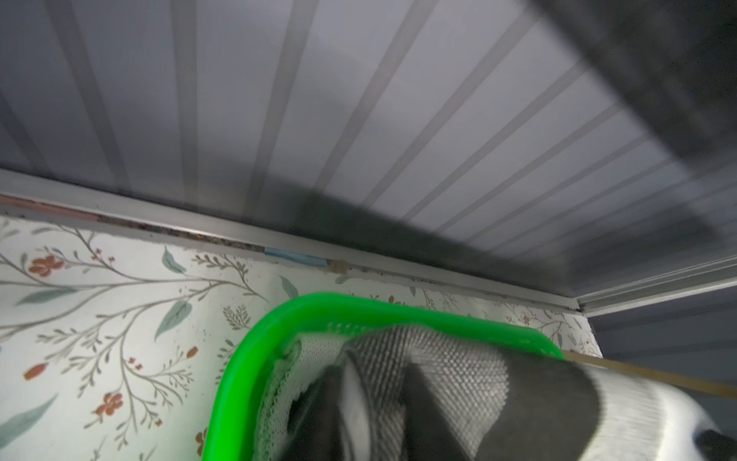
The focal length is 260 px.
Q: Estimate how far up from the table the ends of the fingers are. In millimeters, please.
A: 182 mm.
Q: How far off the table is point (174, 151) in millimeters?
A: 67 mm.
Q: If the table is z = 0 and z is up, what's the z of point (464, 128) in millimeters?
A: 193 mm.
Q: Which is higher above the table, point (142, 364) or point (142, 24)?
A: Point (142, 24).
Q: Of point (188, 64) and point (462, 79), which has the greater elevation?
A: Point (462, 79).
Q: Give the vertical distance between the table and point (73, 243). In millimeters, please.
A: 0 mm.
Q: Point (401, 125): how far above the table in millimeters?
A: 172 mm.
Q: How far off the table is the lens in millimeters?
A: 276 mm.
